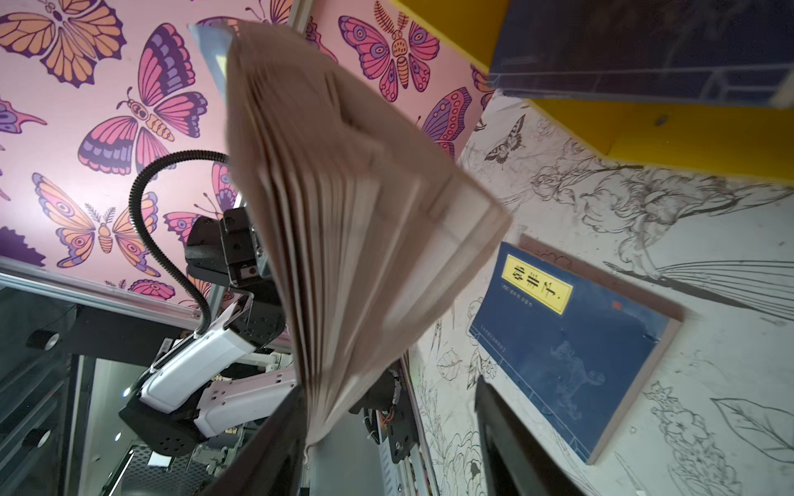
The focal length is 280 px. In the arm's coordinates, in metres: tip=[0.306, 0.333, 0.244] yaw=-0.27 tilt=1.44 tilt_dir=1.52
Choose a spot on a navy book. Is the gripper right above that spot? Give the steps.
Navy book: pixel (577, 343)
Going straight down, the gripper lands at: (714, 477)
Error right in the image ≈ -0.030 m
Error up in the image ≈ 0.098 m
Image right, in the arm's axes = (cos(yaw), sin(yaw)) = (cos(-0.27), sin(-0.27)) = (0.964, -0.267)
Image up, in the arm's axes = (-sin(yaw), cos(yaw)) = (0.267, 0.964)
Move = error right × image right + error up × image up = -0.030 × (0.964, -0.267) + 0.098 × (0.267, 0.964) = (-0.003, 0.102) m
Goal = tip + move = (0.306, 0.333) + (-0.003, 0.102) = (0.303, 0.435) m
Distance to move = √((-0.003)² + 0.102²) = 0.102 m
Lined up (within 0.02 m)? 0.102 ≥ 0.02, so no
